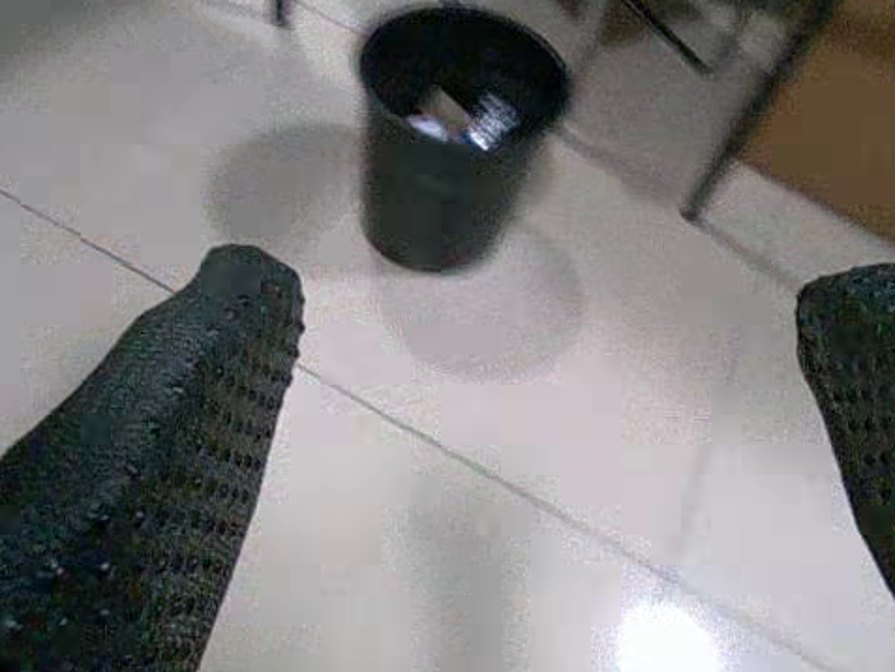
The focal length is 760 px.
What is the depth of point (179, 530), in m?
0.065
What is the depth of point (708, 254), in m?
1.053
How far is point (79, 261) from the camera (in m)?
0.861
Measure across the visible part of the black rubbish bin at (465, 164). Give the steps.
True size ≈ 30.6 cm
Endpoints: (462, 7), (468, 262)
Size in the image = sqrt((468 - 462)^2 + (262 - 7)^2) = 255 px
